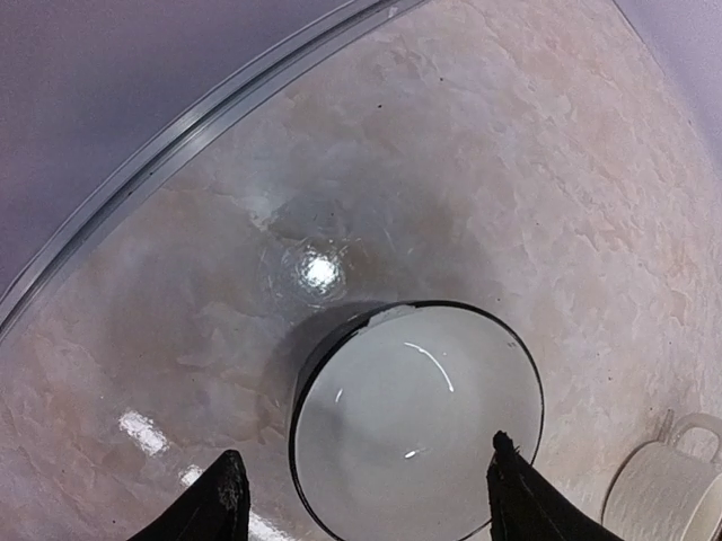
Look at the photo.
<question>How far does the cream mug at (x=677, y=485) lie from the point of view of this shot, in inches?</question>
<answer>8.1 in</answer>
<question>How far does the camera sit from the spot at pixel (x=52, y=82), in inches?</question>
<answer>6.4 in</answer>
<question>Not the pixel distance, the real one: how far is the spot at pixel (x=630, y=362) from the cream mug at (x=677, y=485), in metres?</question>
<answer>0.110 m</answer>
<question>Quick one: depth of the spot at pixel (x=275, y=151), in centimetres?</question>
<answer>19.6 cm</answer>
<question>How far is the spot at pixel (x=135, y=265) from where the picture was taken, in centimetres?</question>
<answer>17.5 cm</answer>
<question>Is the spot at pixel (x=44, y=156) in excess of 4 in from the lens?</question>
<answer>yes</answer>
